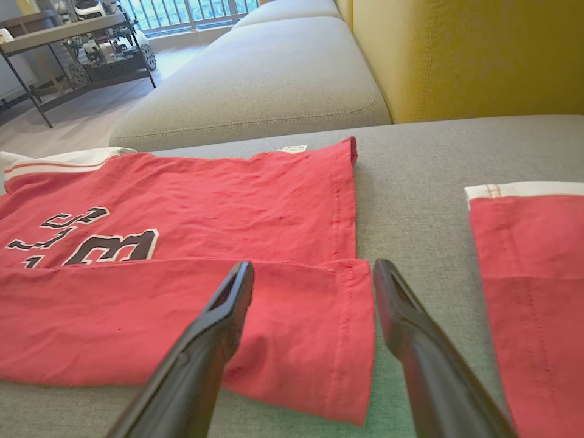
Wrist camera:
* **the point at x=220, y=25 distance from lens:** 135.9 inches
* **the point at x=494, y=39 camera depth:** 16.3 inches
* **the point at x=498, y=163 depth beyond the point at x=572, y=229:** 5.2 inches
